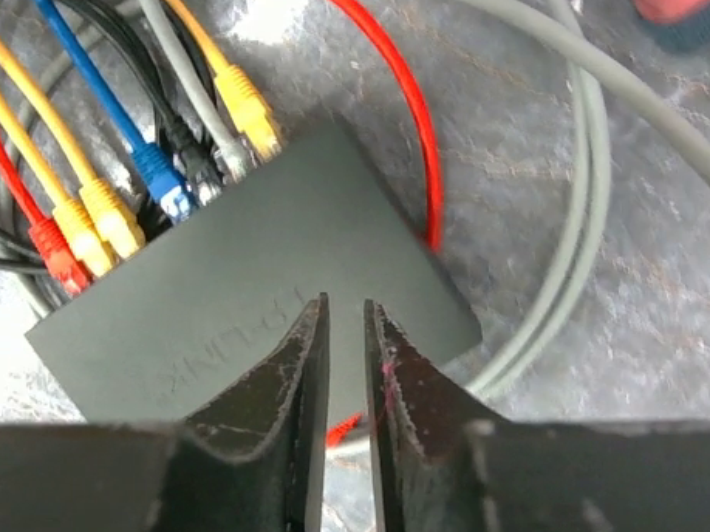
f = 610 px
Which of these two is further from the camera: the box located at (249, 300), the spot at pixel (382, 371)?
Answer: the box located at (249, 300)
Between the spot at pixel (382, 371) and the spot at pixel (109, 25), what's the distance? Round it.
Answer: around 8 inches
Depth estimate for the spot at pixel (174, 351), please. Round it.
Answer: around 10 inches
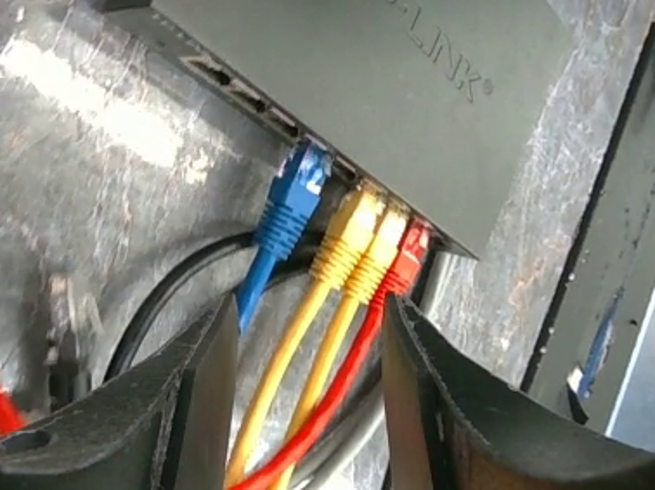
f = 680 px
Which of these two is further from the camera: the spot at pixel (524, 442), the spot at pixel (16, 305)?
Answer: the spot at pixel (16, 305)
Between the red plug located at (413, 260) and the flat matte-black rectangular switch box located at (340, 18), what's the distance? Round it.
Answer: around 4 inches
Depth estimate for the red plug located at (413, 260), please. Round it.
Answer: around 10 inches
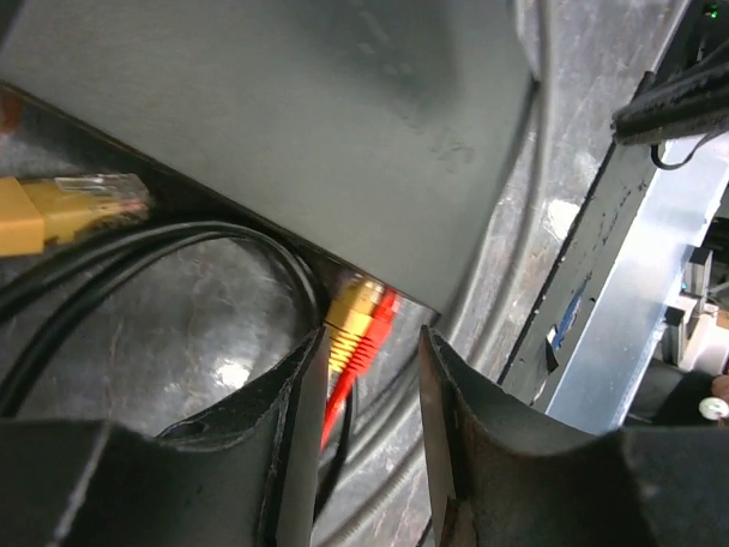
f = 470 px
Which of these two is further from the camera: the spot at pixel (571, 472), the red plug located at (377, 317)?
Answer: the red plug located at (377, 317)
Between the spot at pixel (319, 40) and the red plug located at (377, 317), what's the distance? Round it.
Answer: around 4 inches
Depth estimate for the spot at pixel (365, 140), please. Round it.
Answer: around 5 inches
